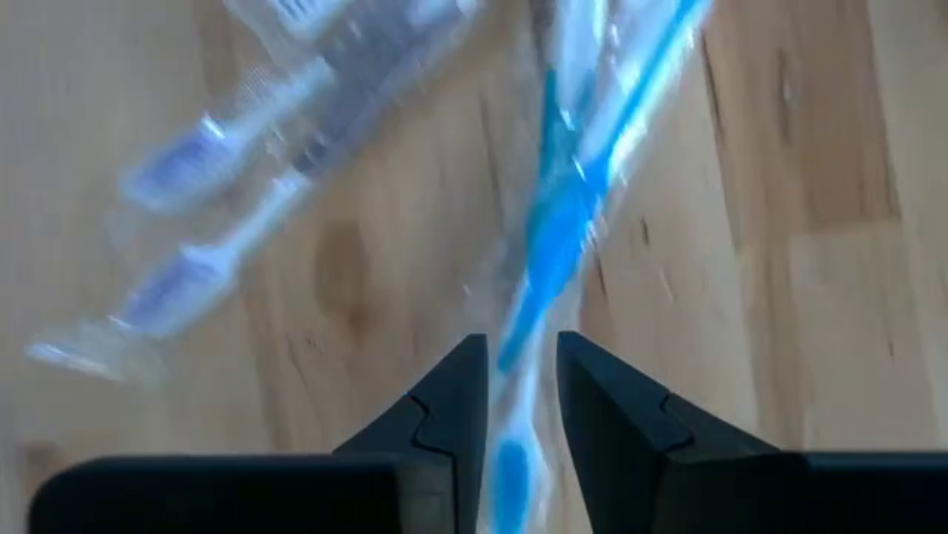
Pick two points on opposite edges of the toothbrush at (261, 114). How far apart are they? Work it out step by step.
Real span: about 7.0 cm
Endpoints: (146, 207), (326, 62)
Span in the image = sqrt((326 - 146)^2 + (207 - 62)^2) = 231 px
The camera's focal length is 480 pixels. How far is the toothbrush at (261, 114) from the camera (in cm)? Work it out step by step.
Distance = focal length * real span / span in the image = 480 * 7.0 / 231 = 14.5 cm
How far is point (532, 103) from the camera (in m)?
0.13
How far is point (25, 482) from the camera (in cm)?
14.4
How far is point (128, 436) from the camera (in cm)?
14.2
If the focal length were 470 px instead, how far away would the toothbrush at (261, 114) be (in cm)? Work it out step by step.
Distance = focal length * real span / span in the image = 470 * 7.0 / 231 = 14.2 cm
